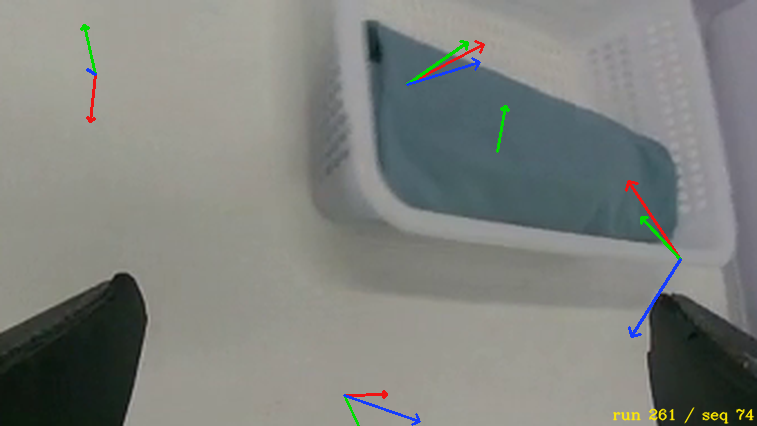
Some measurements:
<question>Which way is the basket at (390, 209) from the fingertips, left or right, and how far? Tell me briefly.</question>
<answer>Roughly 1.8 cm to the left for the basket at (390, 209).</answer>
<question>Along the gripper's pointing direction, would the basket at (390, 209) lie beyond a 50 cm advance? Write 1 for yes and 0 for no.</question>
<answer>0</answer>
